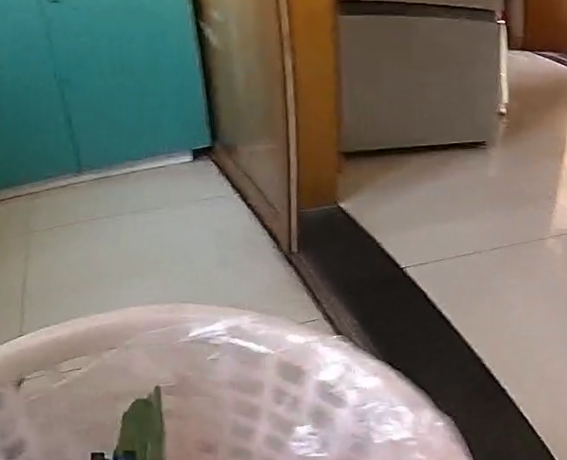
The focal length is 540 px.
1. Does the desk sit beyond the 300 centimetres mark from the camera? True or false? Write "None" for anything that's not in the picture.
None
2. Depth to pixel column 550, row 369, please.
About 96.1 centimetres.
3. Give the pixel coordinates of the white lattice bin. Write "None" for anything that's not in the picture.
column 36, row 377
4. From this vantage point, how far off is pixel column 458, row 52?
Depth: 169.0 centimetres.
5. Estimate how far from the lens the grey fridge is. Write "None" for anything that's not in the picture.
About 155.5 centimetres.
